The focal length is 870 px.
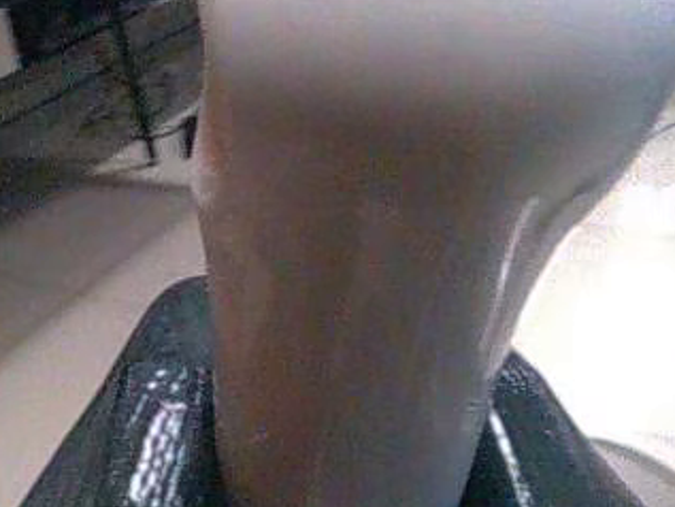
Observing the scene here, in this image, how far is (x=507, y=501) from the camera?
67 mm

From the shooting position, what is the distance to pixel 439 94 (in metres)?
0.059

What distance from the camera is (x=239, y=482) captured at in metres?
0.063

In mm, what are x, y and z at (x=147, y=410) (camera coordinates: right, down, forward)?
(-15, 12, 66)

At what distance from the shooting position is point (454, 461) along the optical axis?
6.2 centimetres

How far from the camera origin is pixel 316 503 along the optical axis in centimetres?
6.1

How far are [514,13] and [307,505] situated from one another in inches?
1.42

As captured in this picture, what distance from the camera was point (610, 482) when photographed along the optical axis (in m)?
0.071

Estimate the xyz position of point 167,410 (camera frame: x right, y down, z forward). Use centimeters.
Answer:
(-1.3, 1.2, 6.6)

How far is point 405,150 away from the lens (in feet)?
0.202

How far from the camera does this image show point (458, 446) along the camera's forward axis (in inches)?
2.41
